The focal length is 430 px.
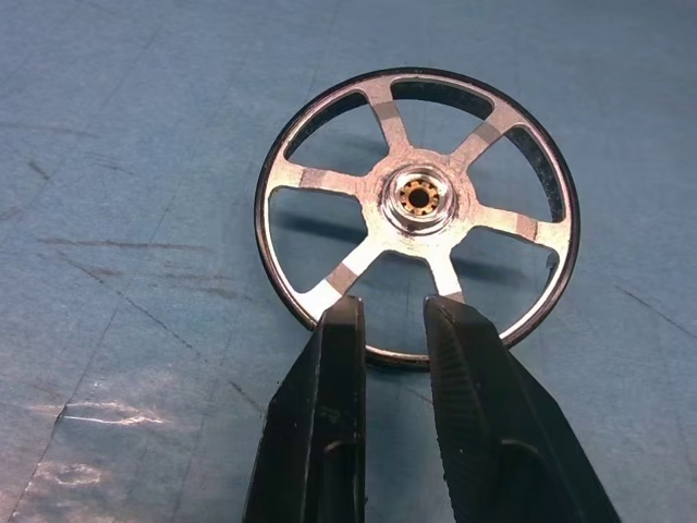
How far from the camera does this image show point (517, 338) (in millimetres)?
110

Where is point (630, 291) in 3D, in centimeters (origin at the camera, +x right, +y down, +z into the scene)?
(10.2, 1.0, 15.1)

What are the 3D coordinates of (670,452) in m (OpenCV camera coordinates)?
(0.095, 0.055, 0.124)

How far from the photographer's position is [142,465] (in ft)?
0.335

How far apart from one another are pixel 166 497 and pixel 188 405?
0.021m

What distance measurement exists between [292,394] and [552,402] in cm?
4.2

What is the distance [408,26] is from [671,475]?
214 millimetres

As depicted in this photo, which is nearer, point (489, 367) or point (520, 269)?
point (489, 367)

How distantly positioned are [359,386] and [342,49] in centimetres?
17.7

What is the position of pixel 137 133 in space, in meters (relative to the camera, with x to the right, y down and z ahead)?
(-0.074, -0.047, 0.154)

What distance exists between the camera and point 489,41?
0.223m

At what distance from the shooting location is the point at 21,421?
0.103 meters

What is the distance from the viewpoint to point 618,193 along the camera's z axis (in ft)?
0.578

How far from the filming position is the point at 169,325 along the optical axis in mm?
120

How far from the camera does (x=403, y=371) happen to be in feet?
0.379

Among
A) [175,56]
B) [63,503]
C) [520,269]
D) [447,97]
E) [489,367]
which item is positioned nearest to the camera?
[489,367]

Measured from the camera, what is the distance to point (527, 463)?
60 millimetres

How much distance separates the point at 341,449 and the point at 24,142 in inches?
6.05

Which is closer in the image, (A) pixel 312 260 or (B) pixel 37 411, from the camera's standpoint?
(B) pixel 37 411

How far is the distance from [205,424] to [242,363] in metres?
0.018

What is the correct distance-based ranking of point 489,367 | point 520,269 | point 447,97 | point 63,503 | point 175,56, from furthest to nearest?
1. point 175,56
2. point 520,269
3. point 447,97
4. point 63,503
5. point 489,367

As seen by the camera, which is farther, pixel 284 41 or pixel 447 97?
pixel 284 41

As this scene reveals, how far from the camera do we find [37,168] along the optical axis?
0.460 feet
